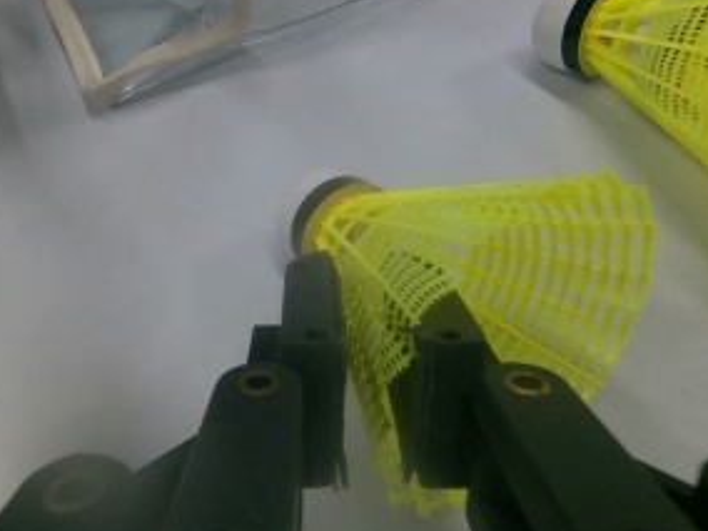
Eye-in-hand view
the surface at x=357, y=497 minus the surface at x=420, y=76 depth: -7.6 centimetres
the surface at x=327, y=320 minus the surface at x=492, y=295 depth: -3.5 centimetres
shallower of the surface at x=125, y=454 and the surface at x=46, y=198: The surface at x=125, y=454
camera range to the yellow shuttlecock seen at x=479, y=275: 11.3 centimetres
